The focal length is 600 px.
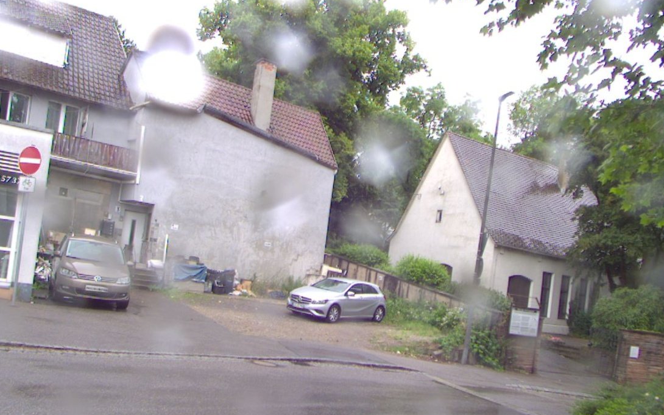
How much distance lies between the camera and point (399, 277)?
1020 inches

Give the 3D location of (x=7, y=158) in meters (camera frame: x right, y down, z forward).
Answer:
(-7.69, -1.10, 14.35)

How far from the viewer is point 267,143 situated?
27538 mm

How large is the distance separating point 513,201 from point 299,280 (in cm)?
1367

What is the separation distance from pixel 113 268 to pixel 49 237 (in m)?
10.2

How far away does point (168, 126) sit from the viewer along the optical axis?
998 inches

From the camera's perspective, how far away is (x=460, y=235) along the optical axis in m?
32.7

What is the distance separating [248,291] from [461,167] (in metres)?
14.3

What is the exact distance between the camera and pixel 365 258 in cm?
2970

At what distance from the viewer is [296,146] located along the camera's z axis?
28.3 metres

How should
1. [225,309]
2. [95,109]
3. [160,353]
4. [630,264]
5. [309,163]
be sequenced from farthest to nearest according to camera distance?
1. [630,264]
2. [309,163]
3. [95,109]
4. [225,309]
5. [160,353]

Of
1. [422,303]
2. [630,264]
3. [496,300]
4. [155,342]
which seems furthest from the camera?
[630,264]

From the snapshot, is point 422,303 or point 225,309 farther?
point 422,303

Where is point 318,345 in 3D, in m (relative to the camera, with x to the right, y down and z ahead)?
(-0.35, 3.53, 15.72)

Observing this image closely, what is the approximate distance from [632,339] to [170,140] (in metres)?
19.0

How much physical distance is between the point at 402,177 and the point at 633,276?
3930 centimetres

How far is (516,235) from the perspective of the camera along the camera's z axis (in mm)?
31951

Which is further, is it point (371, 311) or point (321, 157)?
point (321, 157)

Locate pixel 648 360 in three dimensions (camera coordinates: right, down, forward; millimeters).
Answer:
(10925, 5066, 20437)

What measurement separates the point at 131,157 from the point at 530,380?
17109 millimetres

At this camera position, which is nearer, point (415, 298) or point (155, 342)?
point (155, 342)

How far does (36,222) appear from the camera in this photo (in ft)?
45.5

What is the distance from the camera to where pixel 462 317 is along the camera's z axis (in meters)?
19.9
